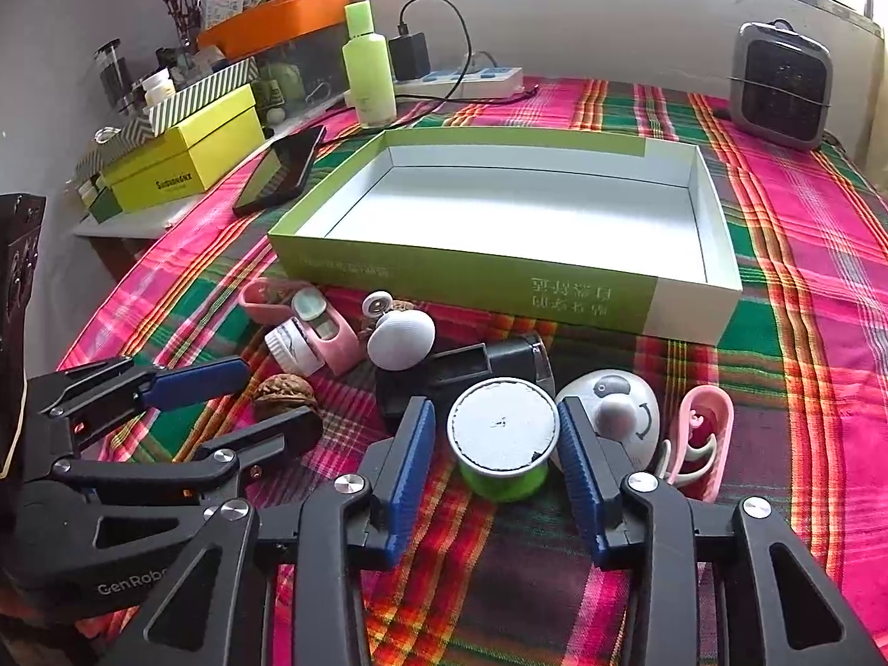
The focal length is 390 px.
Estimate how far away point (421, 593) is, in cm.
10.4
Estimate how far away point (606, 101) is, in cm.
40.4
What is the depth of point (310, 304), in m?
0.173
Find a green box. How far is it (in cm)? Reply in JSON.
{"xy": [468, 266], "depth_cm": 16.8}
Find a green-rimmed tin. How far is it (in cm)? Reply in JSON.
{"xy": [503, 438], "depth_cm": 11.1}
